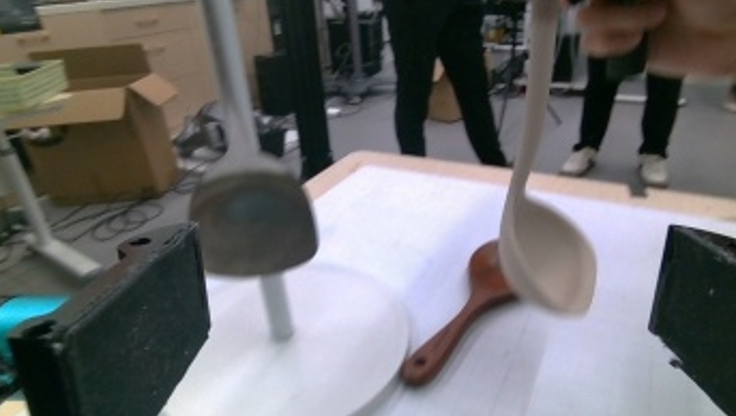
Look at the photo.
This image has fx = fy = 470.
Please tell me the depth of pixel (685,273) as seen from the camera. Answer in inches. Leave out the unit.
3.0
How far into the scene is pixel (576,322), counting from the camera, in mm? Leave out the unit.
387
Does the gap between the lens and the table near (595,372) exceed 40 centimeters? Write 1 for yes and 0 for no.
0
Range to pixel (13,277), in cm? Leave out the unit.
167.2
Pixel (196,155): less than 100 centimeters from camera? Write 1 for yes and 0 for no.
0
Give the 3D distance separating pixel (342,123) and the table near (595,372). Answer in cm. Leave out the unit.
282.2
